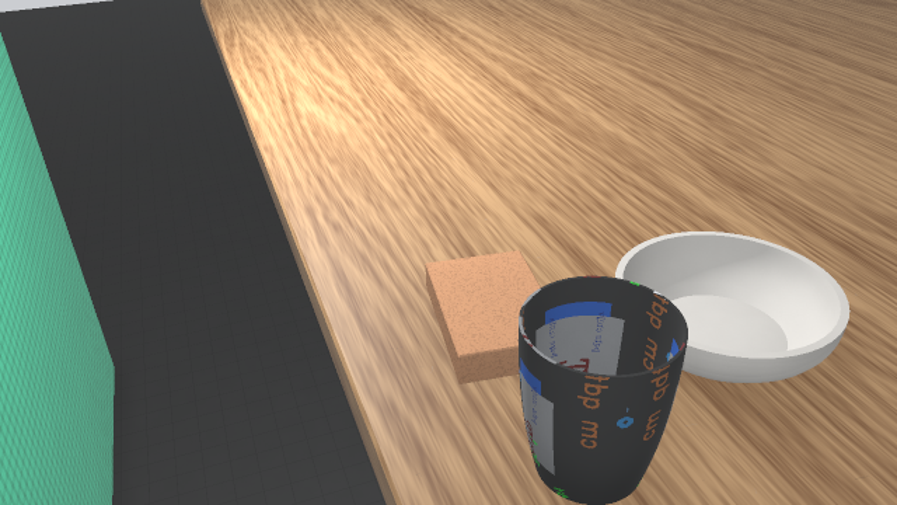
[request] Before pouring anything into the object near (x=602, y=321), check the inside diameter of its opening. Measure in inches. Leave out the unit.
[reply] 2.6
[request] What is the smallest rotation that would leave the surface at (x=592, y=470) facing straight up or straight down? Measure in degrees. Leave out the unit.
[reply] 81
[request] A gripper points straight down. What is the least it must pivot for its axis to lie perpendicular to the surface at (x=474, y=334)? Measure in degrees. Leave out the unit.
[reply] 0
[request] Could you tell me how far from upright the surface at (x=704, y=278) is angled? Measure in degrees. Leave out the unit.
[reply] 50
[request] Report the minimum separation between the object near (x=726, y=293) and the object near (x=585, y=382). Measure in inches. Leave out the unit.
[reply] 1.3
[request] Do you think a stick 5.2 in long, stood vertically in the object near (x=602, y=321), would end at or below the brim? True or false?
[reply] False
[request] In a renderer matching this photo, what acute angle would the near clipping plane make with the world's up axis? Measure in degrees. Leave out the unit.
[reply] 32
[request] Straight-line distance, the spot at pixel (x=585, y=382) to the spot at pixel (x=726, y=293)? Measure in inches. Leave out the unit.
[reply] 8.2
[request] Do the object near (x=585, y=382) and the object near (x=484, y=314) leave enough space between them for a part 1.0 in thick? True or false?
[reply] True
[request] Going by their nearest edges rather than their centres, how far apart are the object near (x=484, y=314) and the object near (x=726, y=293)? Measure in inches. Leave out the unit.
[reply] 1.2
